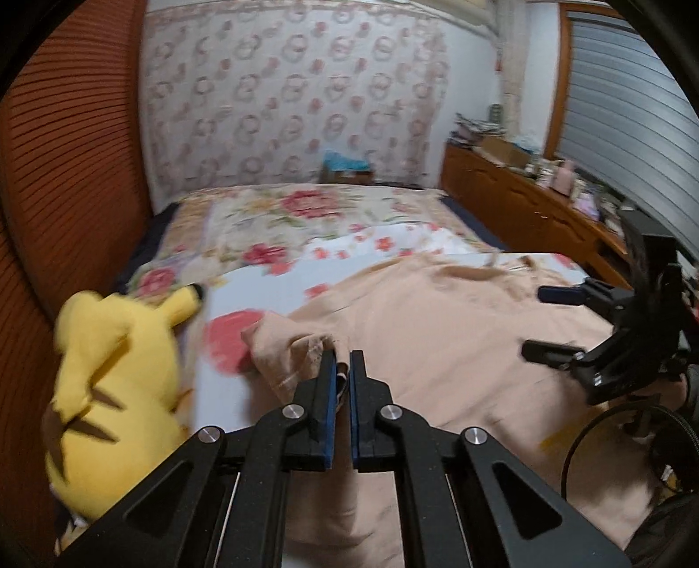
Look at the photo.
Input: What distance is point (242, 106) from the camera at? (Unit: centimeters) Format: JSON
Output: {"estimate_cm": 142.3}
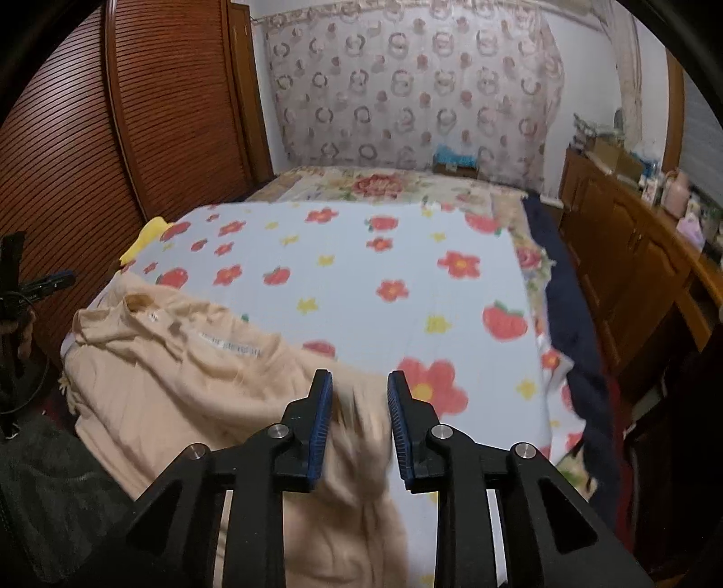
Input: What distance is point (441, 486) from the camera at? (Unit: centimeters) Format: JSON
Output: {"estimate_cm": 6.2}
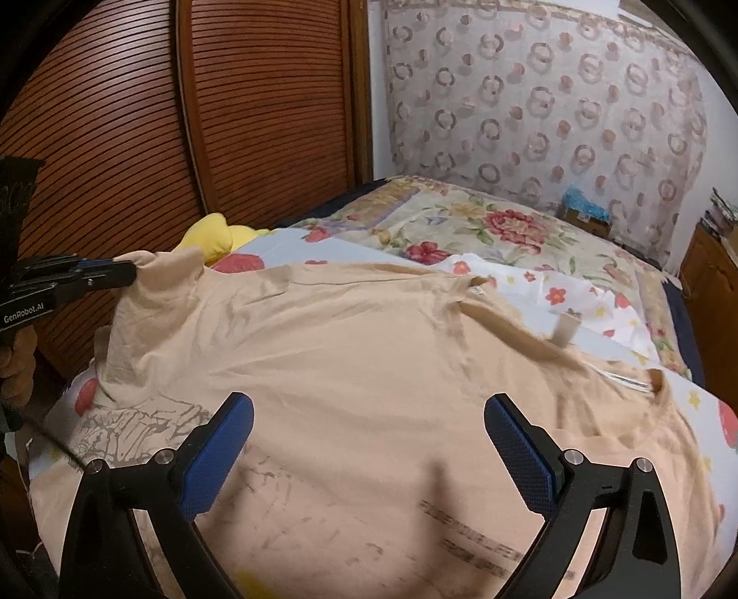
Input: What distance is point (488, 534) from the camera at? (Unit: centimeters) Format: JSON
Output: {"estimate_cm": 10.7}
